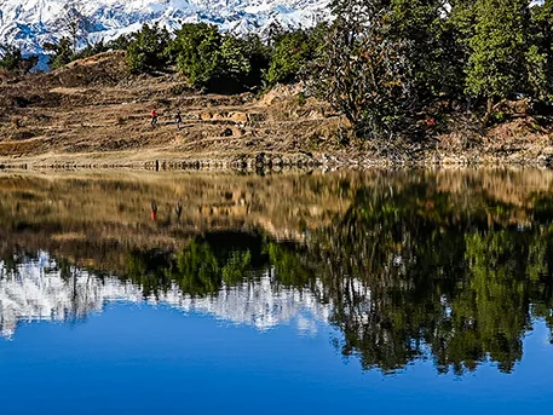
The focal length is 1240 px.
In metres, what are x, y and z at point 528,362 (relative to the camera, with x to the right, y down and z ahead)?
(4.27, 2.63, 20.86)

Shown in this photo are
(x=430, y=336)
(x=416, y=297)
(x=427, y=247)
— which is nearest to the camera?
(x=430, y=336)

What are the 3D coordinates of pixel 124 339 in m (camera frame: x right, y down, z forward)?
(-2.92, 2.53, 24.38)

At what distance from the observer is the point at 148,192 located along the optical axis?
62.3 m

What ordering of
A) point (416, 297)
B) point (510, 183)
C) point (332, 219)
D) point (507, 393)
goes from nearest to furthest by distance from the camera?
point (507, 393) → point (416, 297) → point (332, 219) → point (510, 183)

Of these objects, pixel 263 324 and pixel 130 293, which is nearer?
pixel 263 324

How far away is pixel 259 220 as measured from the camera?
4678 cm

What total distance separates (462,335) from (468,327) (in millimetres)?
801

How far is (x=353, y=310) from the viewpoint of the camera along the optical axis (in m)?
26.6

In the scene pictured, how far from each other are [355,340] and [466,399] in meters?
5.08

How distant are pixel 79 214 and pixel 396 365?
101 ft

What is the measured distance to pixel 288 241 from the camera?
3979 centimetres

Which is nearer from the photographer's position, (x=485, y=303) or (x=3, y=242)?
(x=485, y=303)

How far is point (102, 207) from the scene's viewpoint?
176ft

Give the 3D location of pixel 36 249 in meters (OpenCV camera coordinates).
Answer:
(-7.23, 1.26, 38.41)

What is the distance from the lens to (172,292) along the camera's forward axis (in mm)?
30090

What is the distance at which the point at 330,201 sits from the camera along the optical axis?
5584 cm

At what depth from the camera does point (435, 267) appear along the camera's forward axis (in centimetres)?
3207

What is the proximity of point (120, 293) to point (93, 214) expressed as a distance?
2037 cm

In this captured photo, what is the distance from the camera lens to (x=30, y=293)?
29.8m

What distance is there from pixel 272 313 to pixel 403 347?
4893mm

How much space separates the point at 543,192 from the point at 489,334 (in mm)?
36731

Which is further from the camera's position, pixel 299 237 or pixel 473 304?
pixel 299 237
